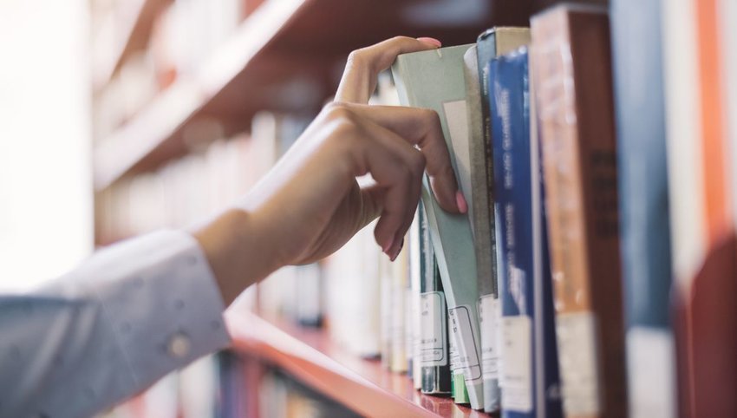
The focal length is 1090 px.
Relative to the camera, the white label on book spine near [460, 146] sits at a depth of 0.701 meters.
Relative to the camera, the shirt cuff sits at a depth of 0.684 meters.
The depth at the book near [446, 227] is 0.701 meters.
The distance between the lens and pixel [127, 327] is 0.673 meters.
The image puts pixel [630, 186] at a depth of 0.534 meters.
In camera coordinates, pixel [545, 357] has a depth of 0.599 meters.
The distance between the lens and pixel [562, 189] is 0.569 meters.
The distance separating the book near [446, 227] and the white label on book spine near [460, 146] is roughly 0.053 meters.
